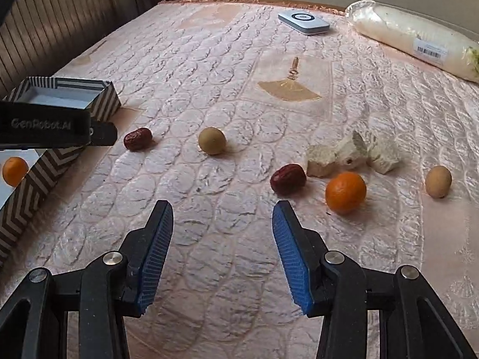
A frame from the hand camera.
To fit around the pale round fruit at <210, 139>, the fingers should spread 2.4cm.
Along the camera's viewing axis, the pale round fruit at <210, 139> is 22.6cm out.
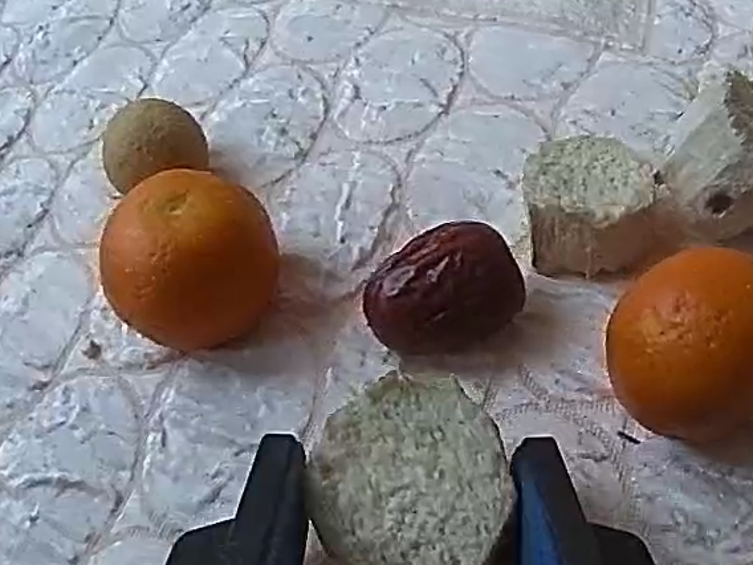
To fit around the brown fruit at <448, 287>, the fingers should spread 2.8cm.
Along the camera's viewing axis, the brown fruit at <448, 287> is 13.9cm out.
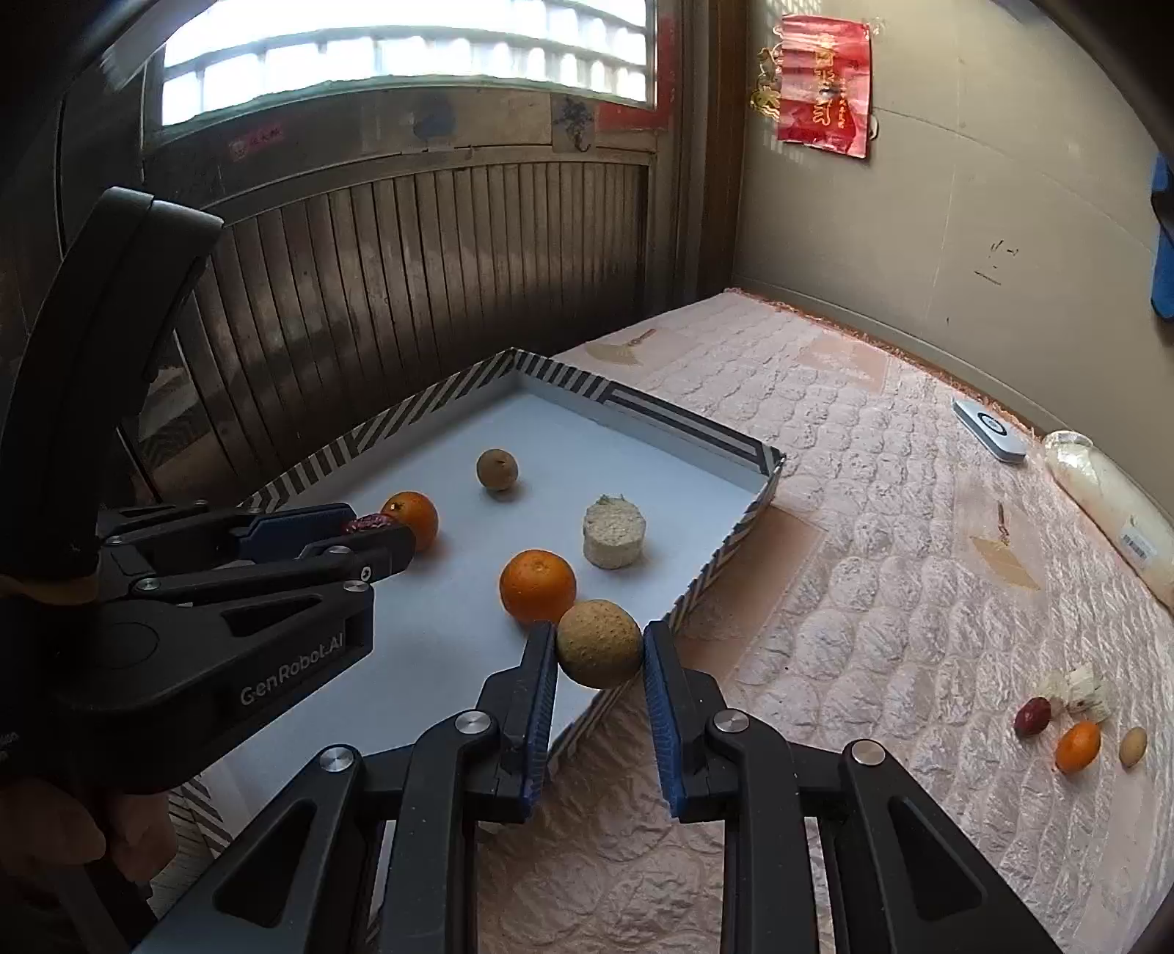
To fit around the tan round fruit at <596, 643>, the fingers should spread 2.2cm.
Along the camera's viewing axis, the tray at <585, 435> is 30.8cm out.
